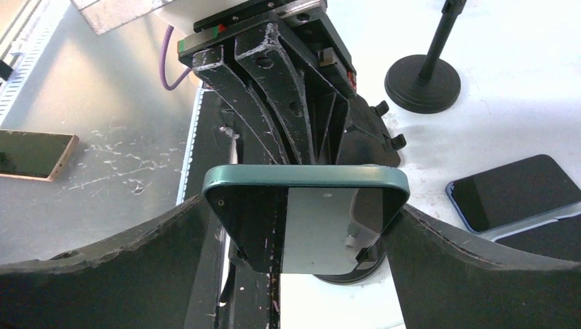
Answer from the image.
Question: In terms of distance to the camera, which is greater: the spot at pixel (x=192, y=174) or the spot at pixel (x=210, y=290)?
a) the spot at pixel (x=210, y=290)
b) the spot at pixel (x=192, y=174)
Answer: b

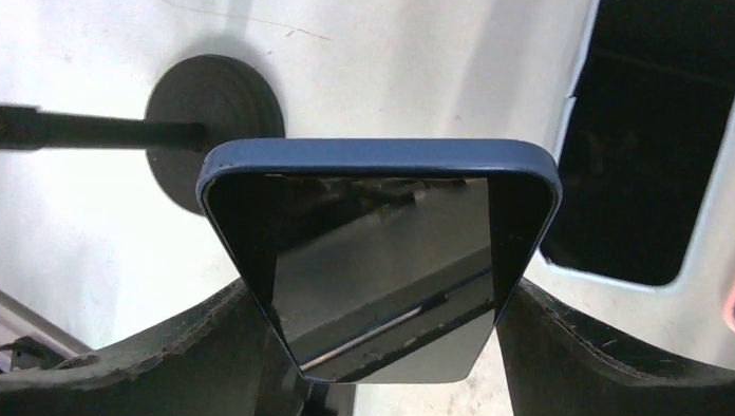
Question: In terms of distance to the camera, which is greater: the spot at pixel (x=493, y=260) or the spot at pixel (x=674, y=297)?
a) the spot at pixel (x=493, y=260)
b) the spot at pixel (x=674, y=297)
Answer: b

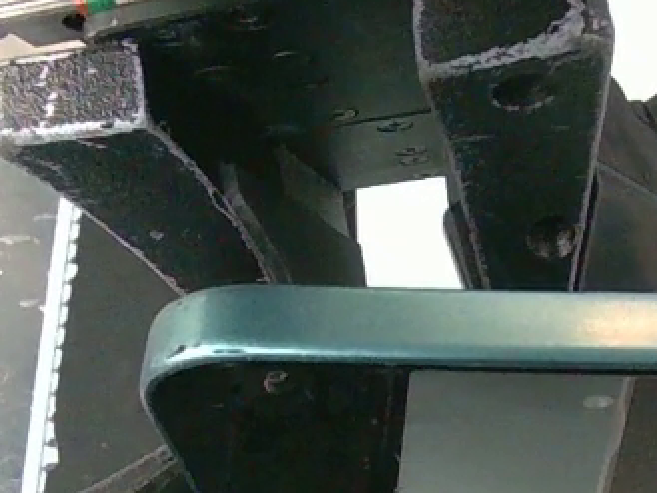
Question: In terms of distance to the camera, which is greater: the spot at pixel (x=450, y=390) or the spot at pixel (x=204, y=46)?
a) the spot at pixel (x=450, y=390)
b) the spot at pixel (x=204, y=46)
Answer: b

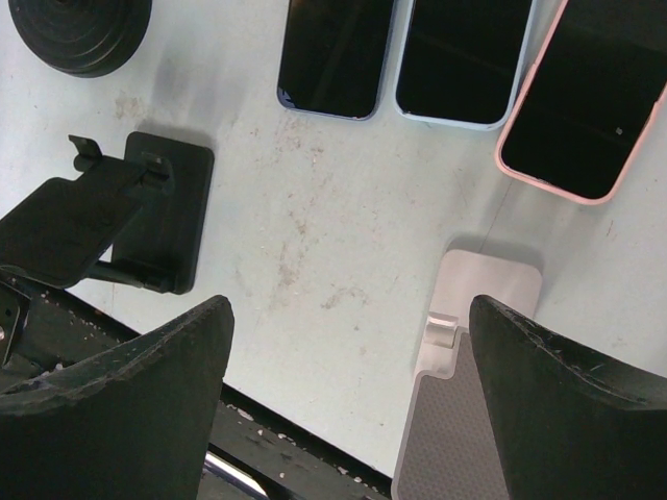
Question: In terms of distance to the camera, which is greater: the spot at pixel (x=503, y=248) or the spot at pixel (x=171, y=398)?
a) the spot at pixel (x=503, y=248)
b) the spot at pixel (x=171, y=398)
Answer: a

